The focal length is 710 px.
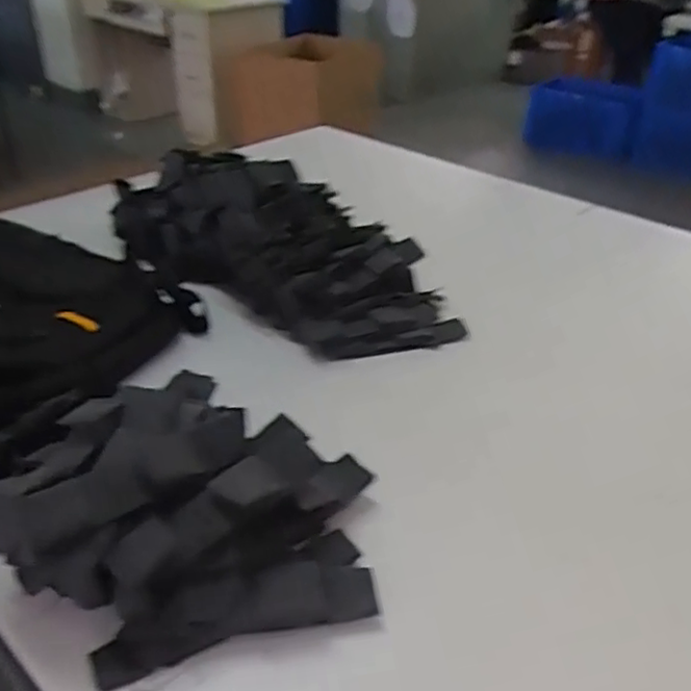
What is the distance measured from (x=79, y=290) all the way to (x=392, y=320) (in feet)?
1.486

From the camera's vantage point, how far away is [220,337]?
1.032 metres

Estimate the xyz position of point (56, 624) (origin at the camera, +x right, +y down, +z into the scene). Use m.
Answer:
(-0.243, 0.235, 0.601)

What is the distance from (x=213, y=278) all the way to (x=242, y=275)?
0.110m

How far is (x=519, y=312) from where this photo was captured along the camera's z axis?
1.066 m

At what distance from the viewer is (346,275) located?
1.011 m

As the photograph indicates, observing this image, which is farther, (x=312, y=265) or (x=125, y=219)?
(x=125, y=219)

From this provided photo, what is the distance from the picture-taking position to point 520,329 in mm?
1025

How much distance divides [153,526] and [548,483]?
0.526 metres

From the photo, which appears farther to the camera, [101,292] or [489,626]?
[101,292]

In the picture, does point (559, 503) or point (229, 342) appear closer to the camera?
point (559, 503)

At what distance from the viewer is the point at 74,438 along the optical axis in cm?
67.5

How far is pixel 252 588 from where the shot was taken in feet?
1.888

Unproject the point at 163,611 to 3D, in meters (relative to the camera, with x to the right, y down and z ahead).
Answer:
(-0.139, 0.203, 0.546)

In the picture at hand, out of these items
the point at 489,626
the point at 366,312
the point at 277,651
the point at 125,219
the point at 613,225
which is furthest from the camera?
the point at 613,225

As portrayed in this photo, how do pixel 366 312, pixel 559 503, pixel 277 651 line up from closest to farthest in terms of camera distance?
pixel 277 651 → pixel 559 503 → pixel 366 312

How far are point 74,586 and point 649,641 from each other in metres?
0.636

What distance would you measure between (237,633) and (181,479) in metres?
0.132

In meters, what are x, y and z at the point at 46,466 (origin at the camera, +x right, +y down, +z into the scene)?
(-0.272, 0.110, 0.650)

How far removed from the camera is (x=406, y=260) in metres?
1.068

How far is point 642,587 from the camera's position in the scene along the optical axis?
0.828m

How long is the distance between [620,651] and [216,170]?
2.995 feet

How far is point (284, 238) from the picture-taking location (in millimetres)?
1023
